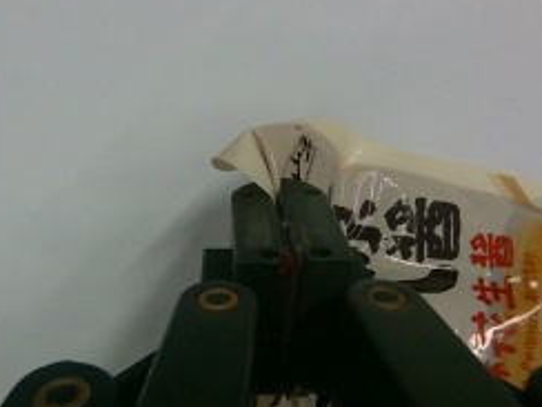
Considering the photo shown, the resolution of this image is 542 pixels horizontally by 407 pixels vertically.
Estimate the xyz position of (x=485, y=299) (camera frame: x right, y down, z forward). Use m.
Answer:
(0.039, 0.018, 0.093)

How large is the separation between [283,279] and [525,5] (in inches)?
6.02

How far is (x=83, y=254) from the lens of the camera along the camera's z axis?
5.00 inches

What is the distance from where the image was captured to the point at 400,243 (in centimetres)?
9.8

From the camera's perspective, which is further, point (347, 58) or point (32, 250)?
point (347, 58)

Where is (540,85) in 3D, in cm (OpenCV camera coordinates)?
(8.4, -3.7, 15.9)

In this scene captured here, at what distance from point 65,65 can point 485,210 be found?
0.446ft

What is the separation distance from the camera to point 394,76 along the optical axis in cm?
15.9

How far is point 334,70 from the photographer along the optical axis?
0.525 ft

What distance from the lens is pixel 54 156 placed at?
0.14 m

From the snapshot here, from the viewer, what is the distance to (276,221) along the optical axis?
0.09 m

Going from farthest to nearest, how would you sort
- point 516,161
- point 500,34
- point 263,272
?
1. point 500,34
2. point 516,161
3. point 263,272

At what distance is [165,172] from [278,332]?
0.07 metres

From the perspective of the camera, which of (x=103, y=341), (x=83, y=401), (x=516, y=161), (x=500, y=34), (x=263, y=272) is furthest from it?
(x=500, y=34)

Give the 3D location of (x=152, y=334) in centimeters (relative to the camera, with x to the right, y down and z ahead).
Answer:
(-3.0, 3.3, 11.8)

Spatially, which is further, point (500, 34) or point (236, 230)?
point (500, 34)

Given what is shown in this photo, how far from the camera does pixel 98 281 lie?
123 mm

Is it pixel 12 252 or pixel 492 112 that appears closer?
pixel 12 252

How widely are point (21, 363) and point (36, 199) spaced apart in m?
0.05

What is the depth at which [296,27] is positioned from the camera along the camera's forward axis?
16.9cm

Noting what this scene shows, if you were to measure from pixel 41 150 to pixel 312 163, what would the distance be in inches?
3.43

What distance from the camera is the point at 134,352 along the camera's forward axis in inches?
4.55

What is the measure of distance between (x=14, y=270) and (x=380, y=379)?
10.3 centimetres
